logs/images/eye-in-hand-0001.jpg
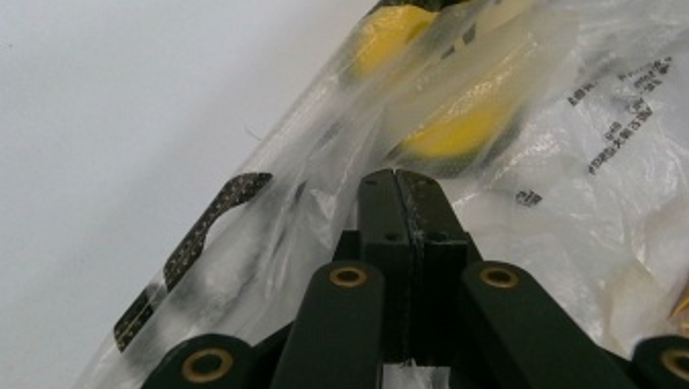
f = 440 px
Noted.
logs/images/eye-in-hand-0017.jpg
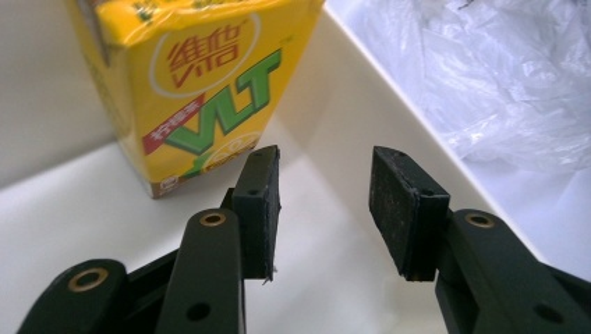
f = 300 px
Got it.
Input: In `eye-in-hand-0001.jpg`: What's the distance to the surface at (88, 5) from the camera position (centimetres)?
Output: 12.5
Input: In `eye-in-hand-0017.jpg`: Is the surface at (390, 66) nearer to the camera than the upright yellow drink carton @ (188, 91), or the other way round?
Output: upright yellow drink carton @ (188, 91)
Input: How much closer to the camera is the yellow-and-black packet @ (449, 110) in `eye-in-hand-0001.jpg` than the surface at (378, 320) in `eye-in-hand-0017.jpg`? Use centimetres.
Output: 5.1
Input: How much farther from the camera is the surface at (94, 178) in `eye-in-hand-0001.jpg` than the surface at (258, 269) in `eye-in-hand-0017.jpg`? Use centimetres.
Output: 2.5
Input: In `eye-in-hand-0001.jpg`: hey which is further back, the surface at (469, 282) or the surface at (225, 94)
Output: surface at (225, 94)
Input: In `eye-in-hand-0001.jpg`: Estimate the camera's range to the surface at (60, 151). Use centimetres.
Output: 10.7
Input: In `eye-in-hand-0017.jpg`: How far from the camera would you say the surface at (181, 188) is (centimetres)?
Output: 16.1
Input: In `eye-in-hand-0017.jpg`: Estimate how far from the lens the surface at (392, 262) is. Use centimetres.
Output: 17.9
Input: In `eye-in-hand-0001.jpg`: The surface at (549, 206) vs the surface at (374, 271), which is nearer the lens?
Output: surface at (374, 271)
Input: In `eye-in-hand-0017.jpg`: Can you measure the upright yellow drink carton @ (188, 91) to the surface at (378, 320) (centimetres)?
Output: 15.4
